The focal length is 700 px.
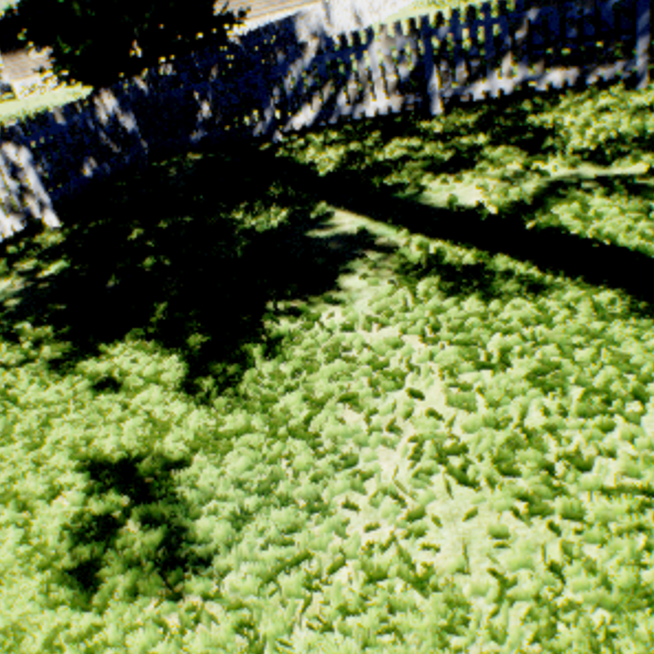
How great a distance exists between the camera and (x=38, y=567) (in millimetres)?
3347

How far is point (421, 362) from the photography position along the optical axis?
174 inches

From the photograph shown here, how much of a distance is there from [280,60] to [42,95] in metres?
32.7

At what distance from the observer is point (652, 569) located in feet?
8.80

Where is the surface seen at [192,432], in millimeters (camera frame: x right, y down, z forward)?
(-813, 635, 4135)

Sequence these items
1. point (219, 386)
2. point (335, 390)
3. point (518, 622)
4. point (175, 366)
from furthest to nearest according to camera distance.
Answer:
1. point (175, 366)
2. point (219, 386)
3. point (335, 390)
4. point (518, 622)

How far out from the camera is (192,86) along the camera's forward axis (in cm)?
1170

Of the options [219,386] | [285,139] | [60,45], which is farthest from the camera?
[60,45]

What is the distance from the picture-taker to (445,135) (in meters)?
9.19

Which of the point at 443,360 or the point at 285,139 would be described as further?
the point at 285,139

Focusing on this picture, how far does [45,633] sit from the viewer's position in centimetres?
291

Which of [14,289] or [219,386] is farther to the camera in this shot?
[14,289]

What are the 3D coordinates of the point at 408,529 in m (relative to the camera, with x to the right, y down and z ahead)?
(0.34, 0.88, 3.06)

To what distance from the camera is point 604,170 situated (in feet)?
22.5

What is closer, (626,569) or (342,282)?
(626,569)

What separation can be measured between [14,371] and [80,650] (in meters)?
3.23

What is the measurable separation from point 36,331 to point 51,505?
298 centimetres

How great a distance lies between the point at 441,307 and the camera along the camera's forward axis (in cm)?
484

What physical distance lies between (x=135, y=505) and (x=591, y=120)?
23.3 feet

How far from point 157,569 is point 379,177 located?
226 inches

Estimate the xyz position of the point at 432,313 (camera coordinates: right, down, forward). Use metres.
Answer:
(0.71, -0.08, 4.95)

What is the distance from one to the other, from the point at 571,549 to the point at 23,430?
3516mm

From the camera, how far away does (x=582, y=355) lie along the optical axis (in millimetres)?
4018
